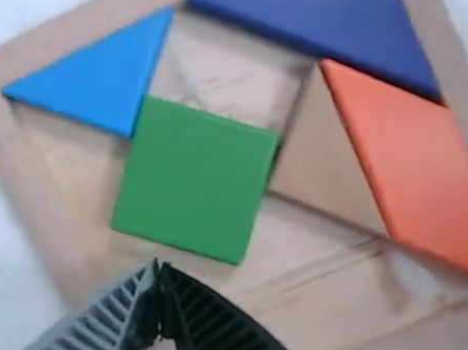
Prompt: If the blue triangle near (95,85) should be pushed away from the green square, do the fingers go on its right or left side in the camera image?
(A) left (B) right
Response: B

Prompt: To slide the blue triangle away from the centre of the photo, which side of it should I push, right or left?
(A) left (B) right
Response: B

